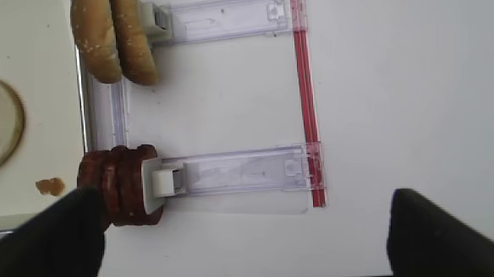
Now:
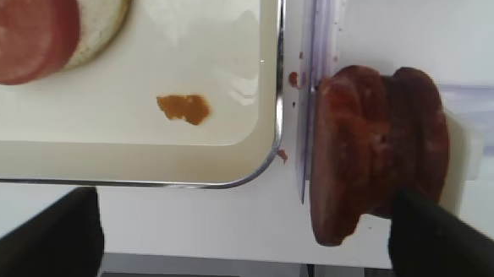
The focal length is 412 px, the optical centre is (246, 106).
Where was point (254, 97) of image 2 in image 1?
hidden
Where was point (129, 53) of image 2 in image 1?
[21, 159]
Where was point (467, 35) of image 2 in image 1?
[190, 129]
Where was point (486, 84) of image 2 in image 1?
[207, 153]
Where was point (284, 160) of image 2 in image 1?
hidden
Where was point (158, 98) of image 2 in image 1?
[36, 182]
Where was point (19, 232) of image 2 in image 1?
on the gripper
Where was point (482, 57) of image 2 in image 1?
[201, 139]
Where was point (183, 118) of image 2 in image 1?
[49, 193]
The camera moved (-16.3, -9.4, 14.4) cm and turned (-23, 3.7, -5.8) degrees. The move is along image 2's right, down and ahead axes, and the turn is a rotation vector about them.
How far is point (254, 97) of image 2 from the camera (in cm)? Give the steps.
In image 1: hidden, so can't triangulate
Depth ≈ 19.9 cm
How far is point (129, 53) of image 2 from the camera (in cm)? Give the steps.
In image 1: (21, 159)
Lens distortion: small
Without the rotation = (21, 159) rotated by (23, -3.7, 5.8) degrees = (-21, -38)
Disparity in x = -21 - 129 = -150 px
Pixels from centre = -21 - 246 = -267 px
Depth = (focal length × move right - pixels from centre × move ahead) / disparity = (412 × (-16.3) - (-267) × 14.4) / (-150) = (-6715.6 - (-3844.8)) / (-150) = -2870.8 / (-150) = 19.1 cm
